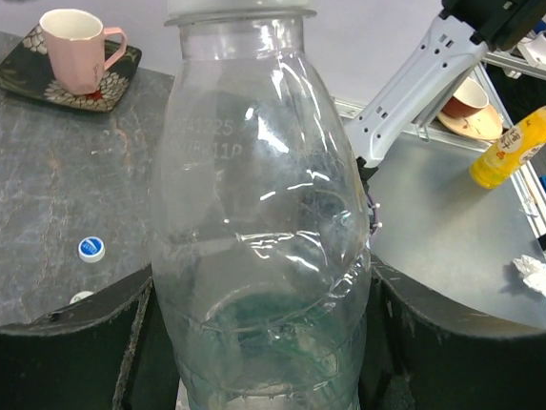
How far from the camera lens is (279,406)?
0.08 metres

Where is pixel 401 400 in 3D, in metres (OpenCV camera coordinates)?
(0.028, 0.042, 0.080)

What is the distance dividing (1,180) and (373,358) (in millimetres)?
573

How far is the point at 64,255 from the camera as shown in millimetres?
472

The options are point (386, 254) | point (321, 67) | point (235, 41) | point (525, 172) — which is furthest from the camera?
point (525, 172)

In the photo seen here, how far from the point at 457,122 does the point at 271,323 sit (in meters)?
0.92

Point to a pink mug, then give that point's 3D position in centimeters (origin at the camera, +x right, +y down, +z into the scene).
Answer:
[75, 48], at (-28.8, -22.9, 53.5)

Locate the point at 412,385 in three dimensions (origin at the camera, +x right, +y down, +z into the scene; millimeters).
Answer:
(27, 36, 73)

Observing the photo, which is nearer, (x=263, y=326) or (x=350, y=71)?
(x=263, y=326)

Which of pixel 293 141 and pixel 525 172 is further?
pixel 525 172

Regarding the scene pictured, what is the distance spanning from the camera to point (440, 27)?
0.41m

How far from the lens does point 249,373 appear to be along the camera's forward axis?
0.08m

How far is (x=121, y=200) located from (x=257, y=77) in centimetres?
51.2

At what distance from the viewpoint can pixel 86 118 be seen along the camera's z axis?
0.60m

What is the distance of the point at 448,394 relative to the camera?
6.2 cm

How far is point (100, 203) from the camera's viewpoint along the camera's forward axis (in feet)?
1.73

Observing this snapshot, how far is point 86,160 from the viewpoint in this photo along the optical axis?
560 millimetres

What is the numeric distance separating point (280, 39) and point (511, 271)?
74.3 cm
